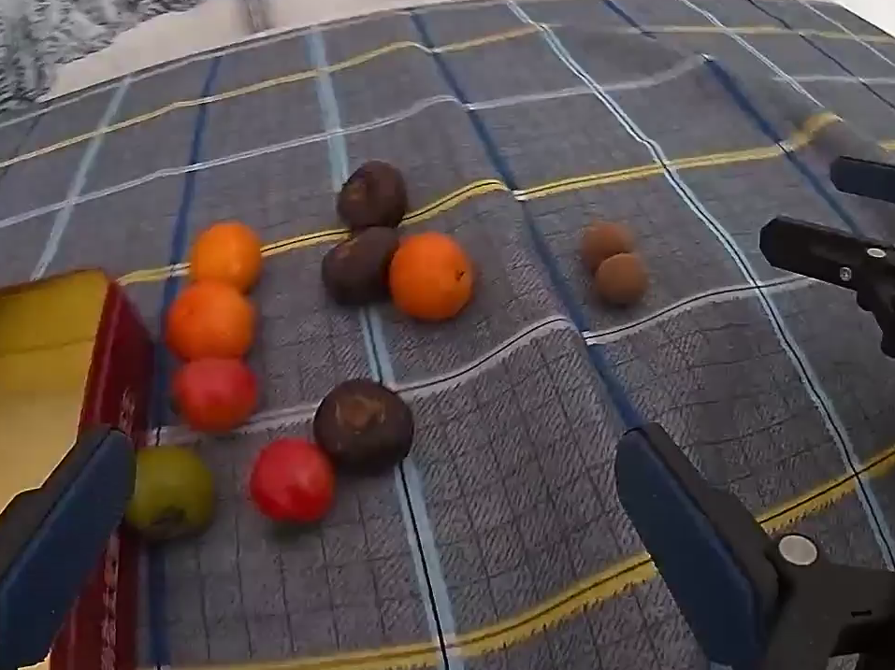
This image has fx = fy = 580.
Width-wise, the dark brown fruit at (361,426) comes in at 38 mm.
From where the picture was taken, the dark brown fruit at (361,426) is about 209 mm away.
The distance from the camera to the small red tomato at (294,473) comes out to 197 mm.
